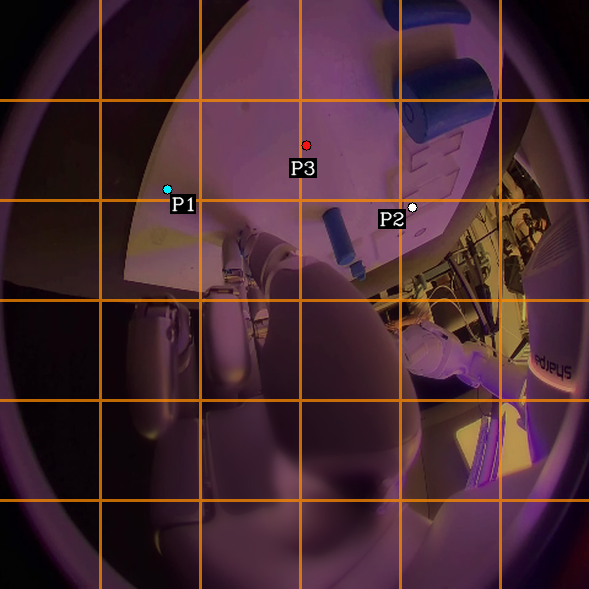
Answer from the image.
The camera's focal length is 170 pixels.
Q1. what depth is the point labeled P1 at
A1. Roughly 3.2 inches.

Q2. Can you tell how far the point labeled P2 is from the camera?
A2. Maybe 5.3 inches.

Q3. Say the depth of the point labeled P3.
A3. 3.4 inches.

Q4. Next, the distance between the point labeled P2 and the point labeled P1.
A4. Close to 8.4 inches.

